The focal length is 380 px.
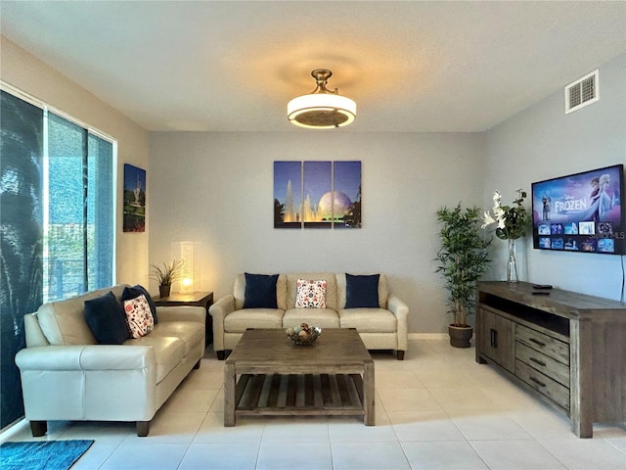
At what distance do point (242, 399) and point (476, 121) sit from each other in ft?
13.4

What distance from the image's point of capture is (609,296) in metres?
3.04

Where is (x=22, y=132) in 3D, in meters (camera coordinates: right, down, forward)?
(-2.16, -0.76, 2.85)

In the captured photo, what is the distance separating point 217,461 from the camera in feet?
7.68

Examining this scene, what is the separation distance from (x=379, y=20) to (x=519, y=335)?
2816 mm

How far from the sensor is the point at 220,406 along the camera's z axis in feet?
10.2

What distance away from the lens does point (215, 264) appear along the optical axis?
16.9 ft

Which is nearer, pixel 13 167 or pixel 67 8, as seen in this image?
pixel 67 8

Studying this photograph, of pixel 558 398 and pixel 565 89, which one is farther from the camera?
pixel 565 89

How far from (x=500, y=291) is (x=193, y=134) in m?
4.18

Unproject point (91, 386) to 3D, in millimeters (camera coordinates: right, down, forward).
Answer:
(-1515, 1033, 2623)

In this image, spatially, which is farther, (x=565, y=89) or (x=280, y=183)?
(x=280, y=183)

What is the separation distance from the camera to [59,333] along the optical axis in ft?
9.04

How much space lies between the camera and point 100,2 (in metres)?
2.26

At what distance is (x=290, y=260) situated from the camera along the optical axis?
516 cm

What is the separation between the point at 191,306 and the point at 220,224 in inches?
51.6

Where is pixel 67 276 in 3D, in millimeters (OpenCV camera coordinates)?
(-2151, 365, 3369)

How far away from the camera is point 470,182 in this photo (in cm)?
520

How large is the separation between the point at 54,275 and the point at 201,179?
92.5 inches

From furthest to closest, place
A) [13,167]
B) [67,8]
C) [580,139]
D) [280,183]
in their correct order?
[280,183] > [580,139] > [13,167] > [67,8]

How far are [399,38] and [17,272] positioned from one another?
3.19m

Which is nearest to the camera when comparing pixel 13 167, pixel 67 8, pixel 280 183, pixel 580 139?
pixel 67 8

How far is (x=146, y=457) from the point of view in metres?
2.39
